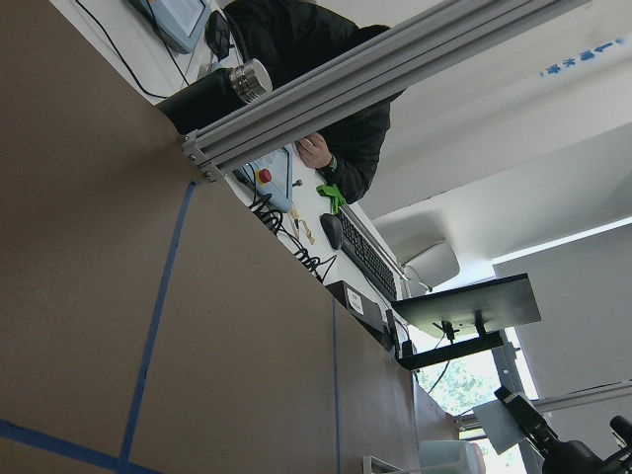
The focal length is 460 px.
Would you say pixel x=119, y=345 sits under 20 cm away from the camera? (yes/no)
no

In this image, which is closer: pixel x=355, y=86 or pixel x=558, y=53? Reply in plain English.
pixel x=355, y=86

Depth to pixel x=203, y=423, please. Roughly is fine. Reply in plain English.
Close to 48 cm.

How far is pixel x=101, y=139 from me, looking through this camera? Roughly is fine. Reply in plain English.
48 cm.

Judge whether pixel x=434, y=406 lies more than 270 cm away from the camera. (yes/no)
no

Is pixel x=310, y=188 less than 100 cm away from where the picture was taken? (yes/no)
no

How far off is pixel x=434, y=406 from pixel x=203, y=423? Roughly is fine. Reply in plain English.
That's roughly 95 cm.

